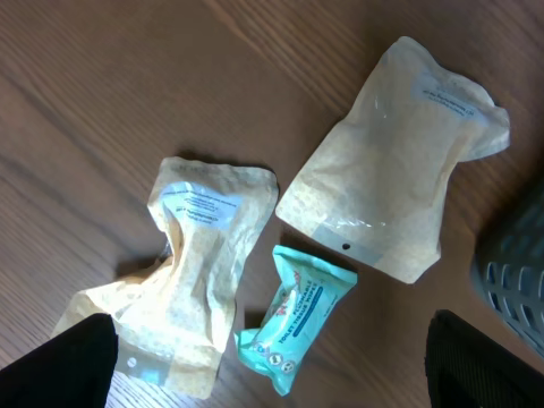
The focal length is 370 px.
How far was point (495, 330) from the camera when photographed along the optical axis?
383 millimetres

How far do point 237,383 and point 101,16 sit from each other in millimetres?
395

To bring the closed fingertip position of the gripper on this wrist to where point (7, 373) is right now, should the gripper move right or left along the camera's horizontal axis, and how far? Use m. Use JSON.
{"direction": "left", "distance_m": 0.039}

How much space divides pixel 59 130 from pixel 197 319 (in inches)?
9.14

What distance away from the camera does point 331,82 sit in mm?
378

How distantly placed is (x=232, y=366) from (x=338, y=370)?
105mm

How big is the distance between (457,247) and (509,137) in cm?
11.5

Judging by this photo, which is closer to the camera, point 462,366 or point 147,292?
point 462,366

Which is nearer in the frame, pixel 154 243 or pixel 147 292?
pixel 147 292

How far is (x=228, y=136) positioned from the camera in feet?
1.21

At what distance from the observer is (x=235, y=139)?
369mm

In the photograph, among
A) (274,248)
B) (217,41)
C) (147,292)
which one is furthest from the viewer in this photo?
(217,41)

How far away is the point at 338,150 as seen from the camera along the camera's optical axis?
0.35 metres

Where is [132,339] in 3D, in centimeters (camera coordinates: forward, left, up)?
(33.2, 13.0, -12.5)

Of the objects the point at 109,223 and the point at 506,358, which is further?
the point at 109,223

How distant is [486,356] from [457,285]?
0.34 metres

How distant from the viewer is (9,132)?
1.156ft

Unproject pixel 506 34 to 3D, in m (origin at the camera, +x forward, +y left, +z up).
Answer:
(0.393, -0.241, 0.175)

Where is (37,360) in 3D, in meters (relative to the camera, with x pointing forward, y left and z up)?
(0.064, 0.043, -0.029)

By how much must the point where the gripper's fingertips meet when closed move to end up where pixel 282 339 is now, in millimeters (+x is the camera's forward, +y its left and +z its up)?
(228, -16, -85)

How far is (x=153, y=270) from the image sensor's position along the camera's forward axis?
31.1 centimetres

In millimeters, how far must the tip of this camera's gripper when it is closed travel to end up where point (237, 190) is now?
242

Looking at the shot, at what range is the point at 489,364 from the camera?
0.237 ft

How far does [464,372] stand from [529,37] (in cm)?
43.9

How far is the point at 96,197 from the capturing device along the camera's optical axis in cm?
35.7

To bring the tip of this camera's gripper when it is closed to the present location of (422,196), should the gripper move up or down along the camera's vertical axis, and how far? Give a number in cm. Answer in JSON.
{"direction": "up", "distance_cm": 4.0}

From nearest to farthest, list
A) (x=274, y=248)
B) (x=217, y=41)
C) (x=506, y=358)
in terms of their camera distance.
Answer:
(x=506, y=358), (x=274, y=248), (x=217, y=41)
